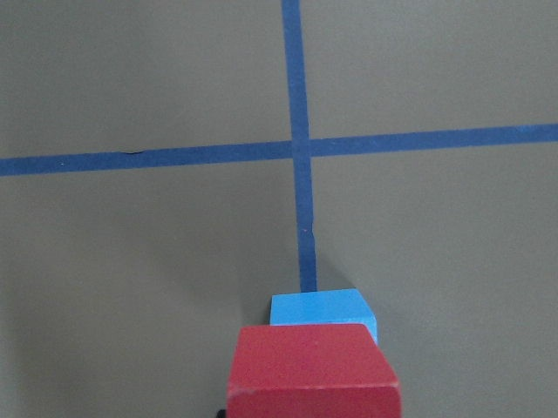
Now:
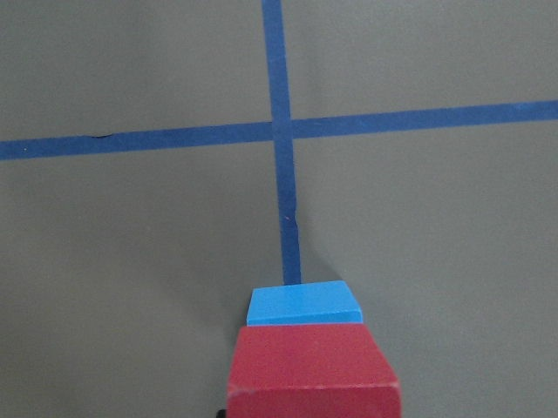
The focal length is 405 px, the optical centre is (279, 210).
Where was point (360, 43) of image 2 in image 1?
[374, 70]
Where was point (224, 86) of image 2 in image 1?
[248, 108]
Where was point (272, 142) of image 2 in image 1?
[291, 159]
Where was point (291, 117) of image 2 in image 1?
[310, 137]
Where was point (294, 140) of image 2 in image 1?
[312, 158]
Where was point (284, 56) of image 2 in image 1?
[304, 80]
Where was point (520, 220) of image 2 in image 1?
[521, 234]
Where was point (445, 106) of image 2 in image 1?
[452, 128]
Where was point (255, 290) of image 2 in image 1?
[274, 297]
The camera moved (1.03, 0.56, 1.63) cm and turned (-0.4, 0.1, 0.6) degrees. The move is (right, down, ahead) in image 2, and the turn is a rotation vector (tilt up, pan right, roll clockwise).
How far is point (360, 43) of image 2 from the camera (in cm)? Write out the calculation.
In image 1: (374, 70)
Lens distortion: small
With the camera's turn undone = (374, 70) rotated by (0.4, -0.1, -0.6) degrees = (372, 66)
Shift in y = 66 - 43 = 23 px
Pixels from centre = 66 - 210 = -144 px
Depth = (focal length × move down - pixels from centre × move ahead) / shift = (405 × 0.56 - (-144) × 1.63) / 23 = (226.8 - (-234.72)) / 23 = 461.52 / 23 = 20.1 cm
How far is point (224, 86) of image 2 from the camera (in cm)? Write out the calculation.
In image 1: (248, 108)
Lens distortion: small
With the camera's turn undone = (248, 108) rotated by (0.4, -0.1, -0.6) degrees = (246, 105)
Shift in x = 246 - 224 = 22 px
Pixels from centre = 246 - 279 = -33 px
Depth = (focal length × move right - pixels from centre × move ahead) / shift = (405 × 1.03 - (-33) × 1.63) / 22 = (417.15 - (-53.79)) / 22 = 470.94 / 22 = 21.4 cm
